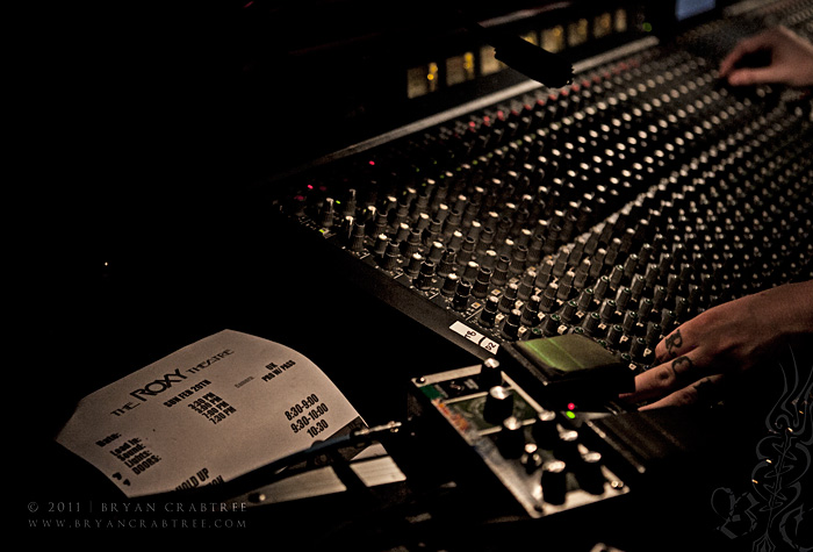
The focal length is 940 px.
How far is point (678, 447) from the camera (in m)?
0.625
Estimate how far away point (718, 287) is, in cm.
87.4
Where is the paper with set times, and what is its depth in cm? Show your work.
Location: (206, 414)
Edges: (62, 444), (336, 388)
Apparent size = sqrt((336 - 62)**2 + (444 - 388)**2) = 280 px
Real size ~ 21.0 cm
Distance = focal length * real size / apparent size = 940 * 21.0 / 280 = 70.5 cm
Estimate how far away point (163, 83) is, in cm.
83.0
